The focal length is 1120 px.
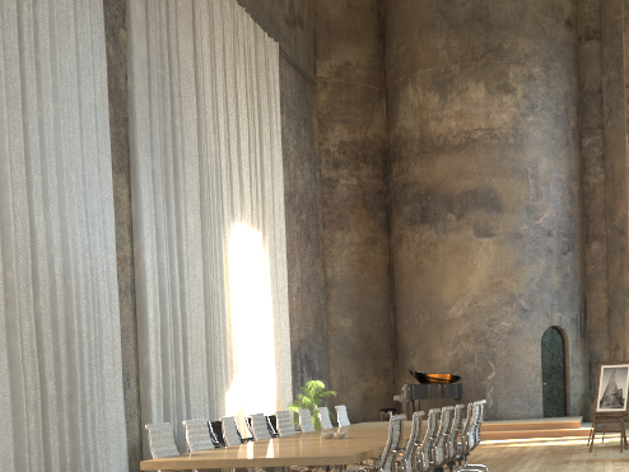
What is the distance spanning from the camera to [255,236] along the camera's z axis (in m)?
22.5

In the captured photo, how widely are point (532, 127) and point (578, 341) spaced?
537cm

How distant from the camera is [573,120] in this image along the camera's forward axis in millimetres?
28688

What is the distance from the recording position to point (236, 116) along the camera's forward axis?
72.7ft

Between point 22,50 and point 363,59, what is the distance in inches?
645

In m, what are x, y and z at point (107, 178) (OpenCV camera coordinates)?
(-2.85, -0.74, 16.33)

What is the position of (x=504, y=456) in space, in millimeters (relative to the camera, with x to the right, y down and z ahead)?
(3192, 3663, 18432)

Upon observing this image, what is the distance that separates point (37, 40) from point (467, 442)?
7189mm

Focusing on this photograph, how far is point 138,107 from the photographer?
17577 mm

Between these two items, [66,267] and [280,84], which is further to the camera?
[280,84]

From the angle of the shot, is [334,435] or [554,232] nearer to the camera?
[334,435]

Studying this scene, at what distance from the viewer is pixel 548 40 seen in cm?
2835

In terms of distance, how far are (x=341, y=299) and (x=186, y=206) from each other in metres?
10.1

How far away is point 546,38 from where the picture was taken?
2834cm

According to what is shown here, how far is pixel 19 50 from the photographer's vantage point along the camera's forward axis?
47.1ft

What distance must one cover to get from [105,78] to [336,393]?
13.5 metres

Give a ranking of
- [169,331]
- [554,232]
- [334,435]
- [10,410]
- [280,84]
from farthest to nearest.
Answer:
[554,232] → [280,84] → [169,331] → [10,410] → [334,435]

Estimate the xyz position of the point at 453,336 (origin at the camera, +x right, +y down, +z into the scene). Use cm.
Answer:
(341, 243, 2740)

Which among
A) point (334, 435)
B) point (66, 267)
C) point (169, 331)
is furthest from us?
point (169, 331)

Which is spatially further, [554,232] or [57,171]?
[554,232]

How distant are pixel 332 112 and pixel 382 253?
3718 millimetres

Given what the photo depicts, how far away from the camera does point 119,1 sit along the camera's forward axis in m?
17.7

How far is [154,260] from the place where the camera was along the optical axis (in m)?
17.5
